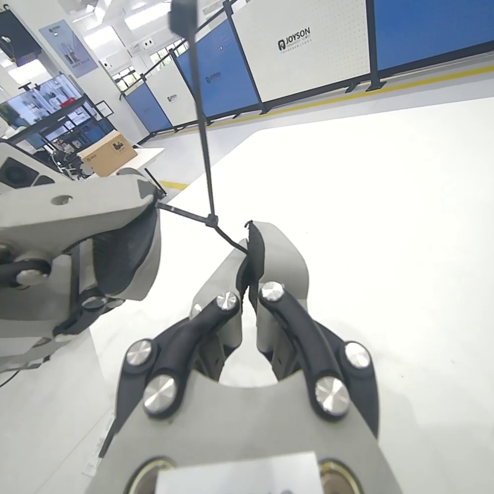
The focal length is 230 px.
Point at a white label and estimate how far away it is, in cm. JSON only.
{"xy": [282, 485], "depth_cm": 4.3}
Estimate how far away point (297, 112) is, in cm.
237.4
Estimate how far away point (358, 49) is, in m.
1.919
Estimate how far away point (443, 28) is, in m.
1.525
